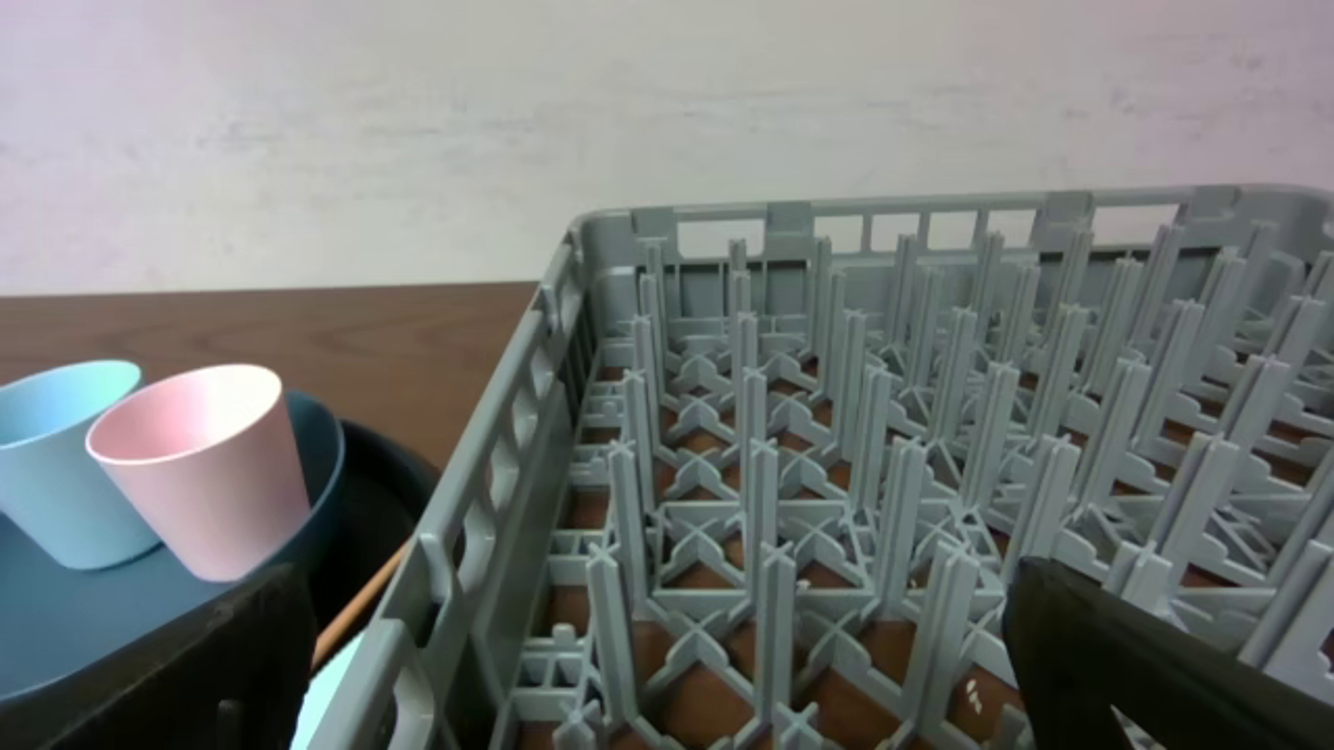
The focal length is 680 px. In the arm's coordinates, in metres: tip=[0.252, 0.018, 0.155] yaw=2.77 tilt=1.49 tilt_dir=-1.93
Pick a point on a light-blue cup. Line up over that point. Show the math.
Light-blue cup: pixel (63, 501)
Where the gripper would land: below the picture
Error right in the picture ≈ -0.284 m
Error up in the picture ≈ 0.168 m
Picture right, in the arm's axes = (cos(yaw), sin(yaw)) = (cos(2.77), sin(2.77)) = (-0.932, 0.363)
Picture up, in the arm's axes = (-sin(yaw), cos(yaw)) = (-0.363, -0.932)
Move = error right * picture right + error up * picture up = -0.284 * (-0.932, 0.363) + 0.168 * (-0.363, -0.932) = (0.204, -0.260) m
New position = tip + move = (0.252, 0.018) + (0.204, -0.260) = (0.456, -0.242) m
Length of the move = sqrt(0.204^2 + (-0.260)^2) = 0.330 m
Lined up before moving (within 0.02 m)? 0.330 >= 0.02, so no
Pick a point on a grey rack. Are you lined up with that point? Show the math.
Grey rack: pixel (803, 423)
Where the gripper would land: below the picture
Error right in the picture ≈ 0.067 m
Error up in the picture ≈ 0.256 m
Picture right, in the arm's axes = (cos(yaw), sin(yaw)) = (cos(2.77), sin(2.77)) = (-0.932, 0.363)
Picture up, in the arm's axes = (-sin(yaw), cos(yaw)) = (-0.363, -0.932)
Move = error right * picture right + error up * picture up = 0.067 * (-0.932, 0.363) + 0.256 * (-0.363, -0.932) = (-0.155, -0.214) m
New position = tip + move = (0.252, 0.018) + (-0.155, -0.214) = (0.097, -0.196) m
Length of the move = sqrt((-0.155)^2 + (-0.214)^2) = 0.264 m
Lined up (within 0.02 m)? 0.264 >= 0.02, so no
